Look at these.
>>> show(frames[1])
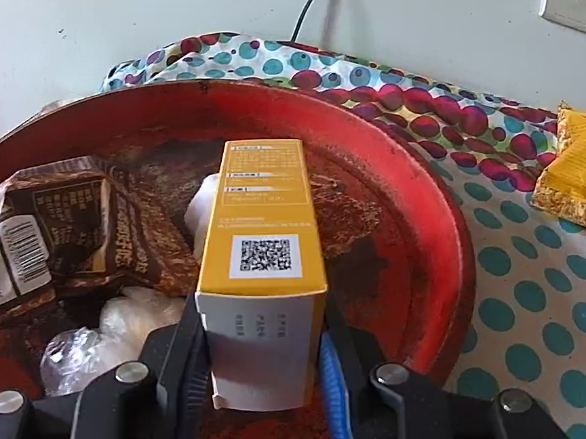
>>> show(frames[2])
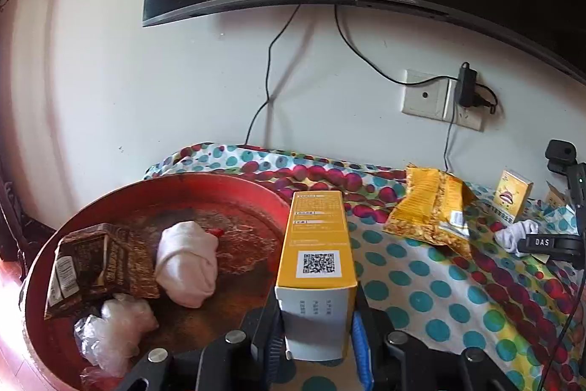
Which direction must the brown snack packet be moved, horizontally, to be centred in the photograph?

left

